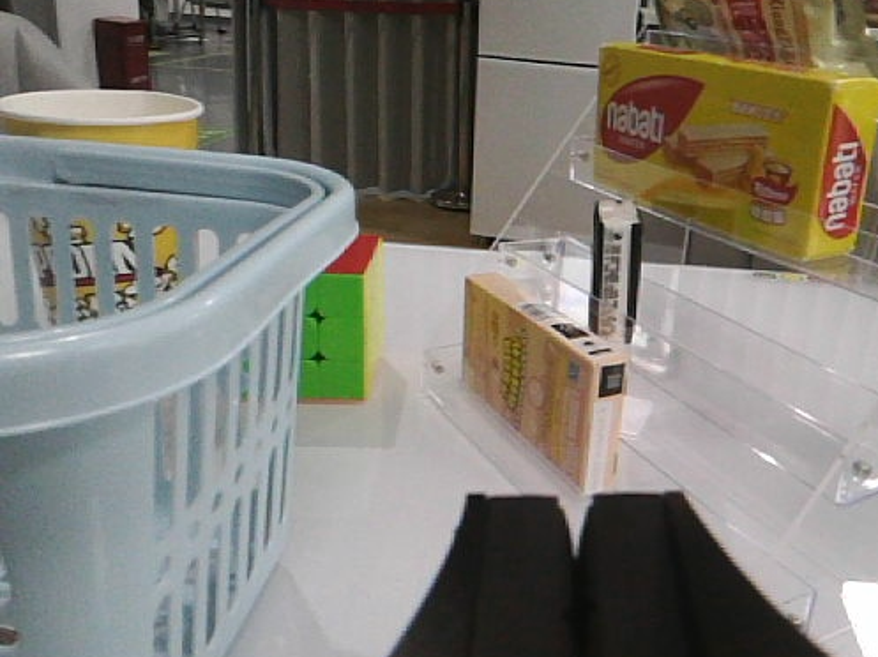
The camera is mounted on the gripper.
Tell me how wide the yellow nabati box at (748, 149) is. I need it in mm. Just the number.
92

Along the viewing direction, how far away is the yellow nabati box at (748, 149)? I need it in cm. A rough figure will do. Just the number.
46

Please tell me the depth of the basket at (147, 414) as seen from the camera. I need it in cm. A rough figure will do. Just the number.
23

